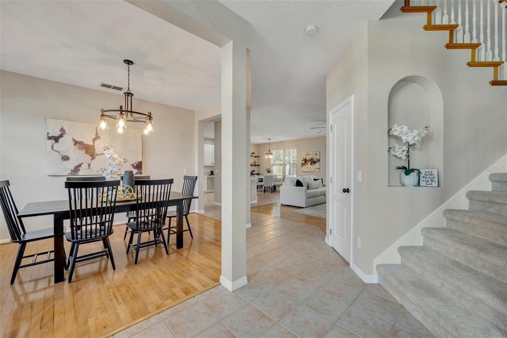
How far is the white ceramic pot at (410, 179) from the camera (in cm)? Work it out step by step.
Edge pixels: (400, 178), (419, 178)
Actual size: about 20.4 cm
Size in the image = 419 - 400 = 19 px
Focal length: about 200 px
Distance = focal length * actual size / size in the image = 200 * 20.4 / 19 = 214.7 cm
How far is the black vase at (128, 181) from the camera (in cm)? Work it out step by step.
Edge pixels: (130, 170), (131, 189)
Actual size: about 29.9 cm
Size in the image = sqrt((131 - 130)^2 + (189 - 170)^2) = 19 px
Distance = focal length * actual size / size in the image = 200 * 29.9 / 19 = 314.7 cm
